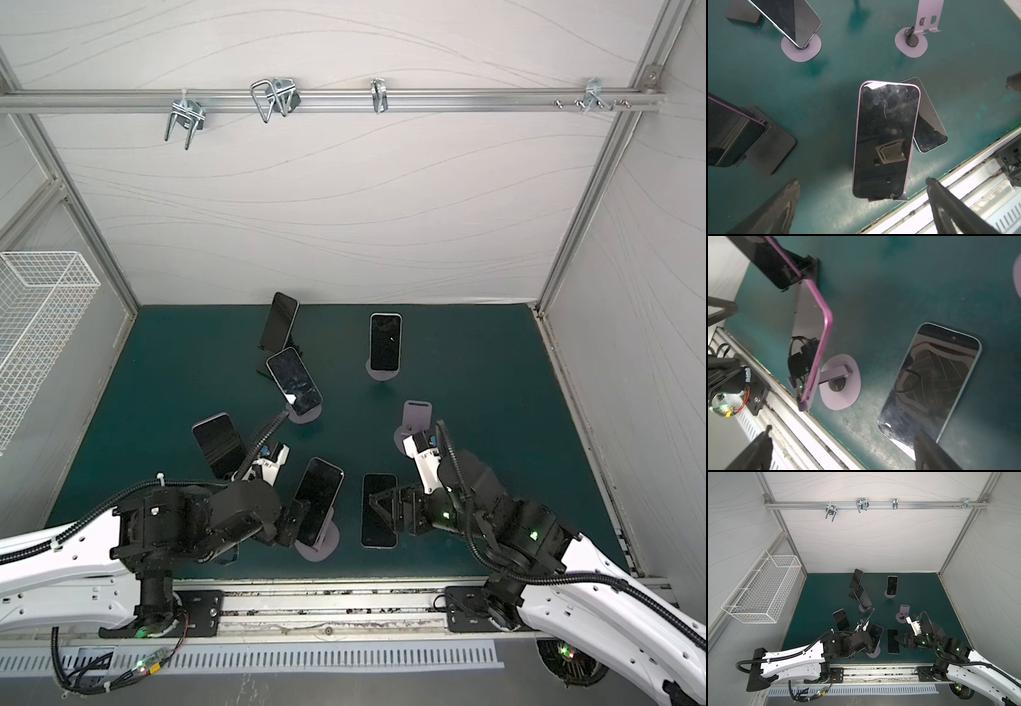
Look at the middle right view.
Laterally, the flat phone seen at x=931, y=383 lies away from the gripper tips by 10.8 centimetres right.
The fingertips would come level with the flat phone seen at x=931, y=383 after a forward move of 10.9 centimetres.
